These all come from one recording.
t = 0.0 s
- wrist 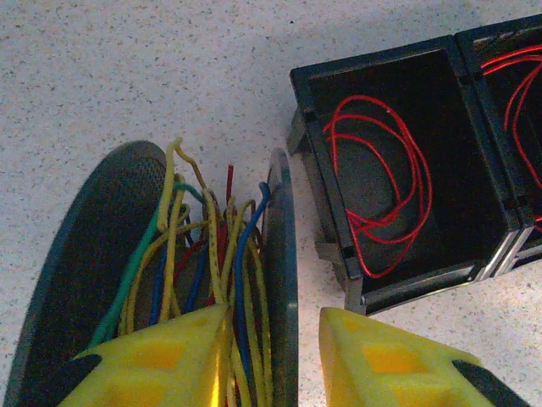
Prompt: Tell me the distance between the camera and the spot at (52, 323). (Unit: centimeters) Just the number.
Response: 8.6

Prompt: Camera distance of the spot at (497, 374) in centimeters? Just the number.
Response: 27.9

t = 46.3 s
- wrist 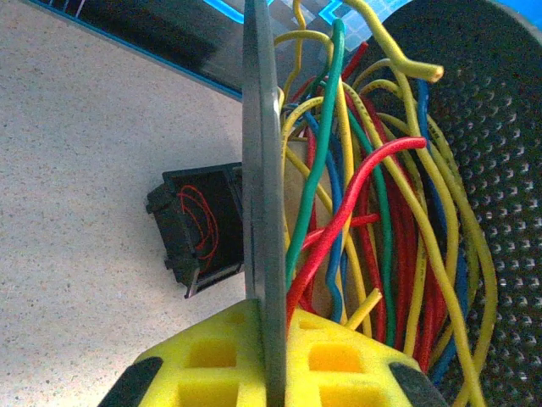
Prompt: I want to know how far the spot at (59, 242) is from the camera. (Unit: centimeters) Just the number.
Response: 41.3

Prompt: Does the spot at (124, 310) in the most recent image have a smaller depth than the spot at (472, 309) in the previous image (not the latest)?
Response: no

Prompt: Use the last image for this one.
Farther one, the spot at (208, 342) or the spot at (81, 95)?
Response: spot at (81, 95)

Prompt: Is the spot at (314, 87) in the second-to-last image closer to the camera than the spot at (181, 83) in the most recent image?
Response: yes

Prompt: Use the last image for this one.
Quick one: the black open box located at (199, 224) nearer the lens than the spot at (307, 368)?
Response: no

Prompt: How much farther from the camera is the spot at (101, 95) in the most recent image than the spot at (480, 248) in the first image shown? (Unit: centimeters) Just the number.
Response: 27.2

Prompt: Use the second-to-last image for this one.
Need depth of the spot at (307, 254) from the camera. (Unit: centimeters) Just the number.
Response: 28.1

